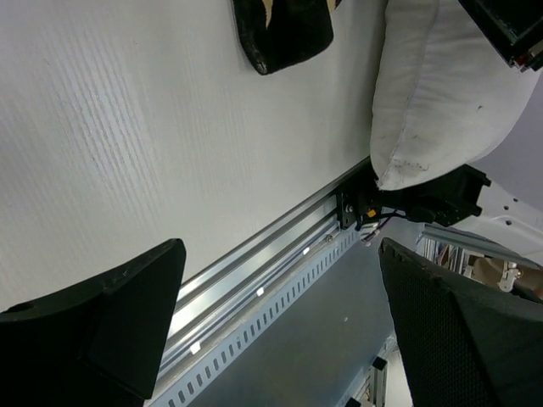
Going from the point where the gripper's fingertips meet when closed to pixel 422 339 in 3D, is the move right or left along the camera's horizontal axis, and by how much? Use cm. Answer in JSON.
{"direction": "right", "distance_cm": 4.4}

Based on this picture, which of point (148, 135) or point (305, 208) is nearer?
point (148, 135)

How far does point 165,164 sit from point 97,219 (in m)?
0.061

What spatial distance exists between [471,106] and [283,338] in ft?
1.184

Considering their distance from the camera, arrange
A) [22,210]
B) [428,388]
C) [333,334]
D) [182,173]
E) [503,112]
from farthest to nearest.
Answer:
[333,334], [503,112], [182,173], [22,210], [428,388]

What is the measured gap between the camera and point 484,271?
142.6cm

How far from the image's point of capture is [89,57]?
0.655ft

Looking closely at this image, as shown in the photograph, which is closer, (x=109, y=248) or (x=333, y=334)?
(x=109, y=248)

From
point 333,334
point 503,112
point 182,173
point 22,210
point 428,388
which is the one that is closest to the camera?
point 428,388

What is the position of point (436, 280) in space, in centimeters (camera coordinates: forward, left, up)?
(9.6, -4.5, -2.3)

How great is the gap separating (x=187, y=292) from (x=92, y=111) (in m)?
0.170

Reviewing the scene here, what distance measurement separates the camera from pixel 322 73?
37.4 cm

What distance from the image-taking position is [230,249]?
1.079ft

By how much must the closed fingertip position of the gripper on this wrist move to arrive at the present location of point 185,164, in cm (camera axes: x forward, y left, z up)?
(11.8, 7.6, 4.8)

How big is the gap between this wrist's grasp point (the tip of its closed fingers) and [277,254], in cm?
24.6

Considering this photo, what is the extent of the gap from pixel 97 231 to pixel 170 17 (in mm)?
156

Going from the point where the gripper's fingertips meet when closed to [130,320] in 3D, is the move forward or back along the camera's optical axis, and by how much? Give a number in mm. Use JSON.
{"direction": "back", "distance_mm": 50}

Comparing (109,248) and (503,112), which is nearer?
(109,248)

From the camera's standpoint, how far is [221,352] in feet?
1.157

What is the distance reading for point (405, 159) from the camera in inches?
14.98

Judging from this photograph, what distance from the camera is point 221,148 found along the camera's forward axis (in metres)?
0.291

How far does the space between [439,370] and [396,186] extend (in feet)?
1.065

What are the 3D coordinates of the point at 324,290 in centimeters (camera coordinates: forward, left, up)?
(50.3, -6.8, -13.5)

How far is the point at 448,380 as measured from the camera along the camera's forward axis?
88mm

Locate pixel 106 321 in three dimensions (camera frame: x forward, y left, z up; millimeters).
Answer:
(86, 45, -32)

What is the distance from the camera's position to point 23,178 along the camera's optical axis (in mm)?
188

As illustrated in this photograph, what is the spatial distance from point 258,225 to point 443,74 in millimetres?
260
